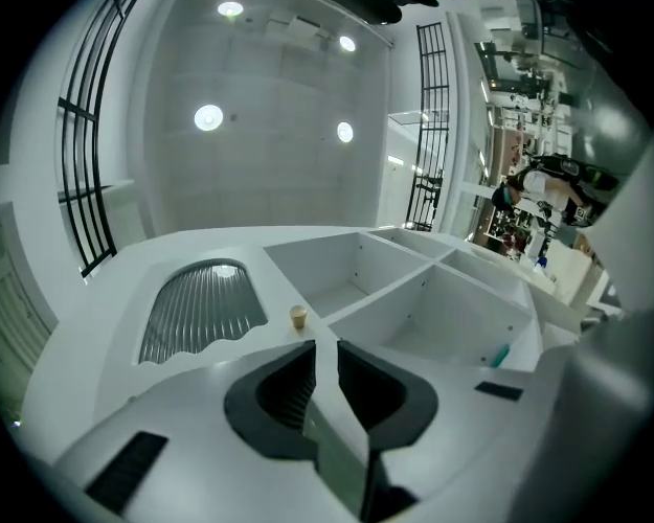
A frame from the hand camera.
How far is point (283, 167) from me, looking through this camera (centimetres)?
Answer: ~400 cm
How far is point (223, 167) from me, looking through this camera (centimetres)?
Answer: ~318 cm
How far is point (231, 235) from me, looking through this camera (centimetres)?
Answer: ~136 cm
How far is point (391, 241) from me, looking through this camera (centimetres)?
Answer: ~77 cm
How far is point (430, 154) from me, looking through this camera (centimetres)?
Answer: ~412 cm
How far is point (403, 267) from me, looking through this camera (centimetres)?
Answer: ~49 cm
